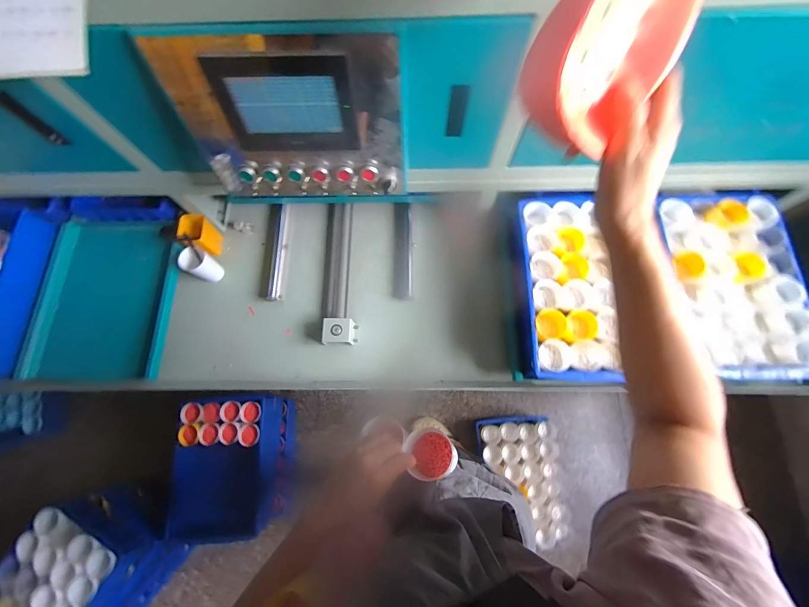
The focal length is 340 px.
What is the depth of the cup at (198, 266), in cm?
89.1
